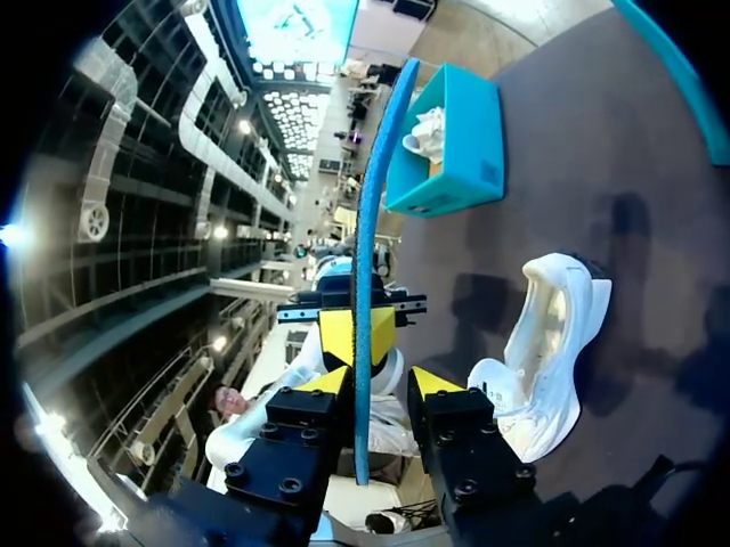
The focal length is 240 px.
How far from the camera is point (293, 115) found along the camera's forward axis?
5.735m

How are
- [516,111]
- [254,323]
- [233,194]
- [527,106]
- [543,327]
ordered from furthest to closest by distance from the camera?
[254,323]
[233,194]
[516,111]
[527,106]
[543,327]

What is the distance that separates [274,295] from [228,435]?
6.207 meters

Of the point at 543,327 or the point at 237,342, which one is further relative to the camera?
the point at 237,342

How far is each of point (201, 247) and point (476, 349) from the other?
7283 mm

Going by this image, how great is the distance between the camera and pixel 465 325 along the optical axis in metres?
0.494

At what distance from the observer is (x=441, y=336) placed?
1.916ft

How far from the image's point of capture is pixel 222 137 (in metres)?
4.794

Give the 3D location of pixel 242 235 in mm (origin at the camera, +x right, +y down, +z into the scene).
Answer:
(-4407, -1434, 6652)

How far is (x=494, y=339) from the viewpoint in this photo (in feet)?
1.305

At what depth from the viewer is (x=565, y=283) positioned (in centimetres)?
18.8

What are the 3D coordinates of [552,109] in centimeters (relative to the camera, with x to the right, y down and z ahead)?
(29.3, -29.1, 25.0)

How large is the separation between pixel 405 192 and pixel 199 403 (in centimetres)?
758.3

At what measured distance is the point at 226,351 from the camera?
6315mm

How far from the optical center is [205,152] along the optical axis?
4.105 meters

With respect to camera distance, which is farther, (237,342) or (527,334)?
(237,342)

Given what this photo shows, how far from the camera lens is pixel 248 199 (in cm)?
661.7

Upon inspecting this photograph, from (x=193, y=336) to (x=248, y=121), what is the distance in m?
6.447

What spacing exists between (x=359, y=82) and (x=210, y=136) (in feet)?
14.235

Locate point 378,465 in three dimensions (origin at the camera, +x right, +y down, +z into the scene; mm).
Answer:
(-35, 2250, 2284)

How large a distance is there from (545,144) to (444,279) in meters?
0.410

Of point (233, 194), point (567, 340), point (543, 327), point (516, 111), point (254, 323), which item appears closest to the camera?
point (567, 340)

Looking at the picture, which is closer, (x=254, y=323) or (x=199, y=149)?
(x=199, y=149)
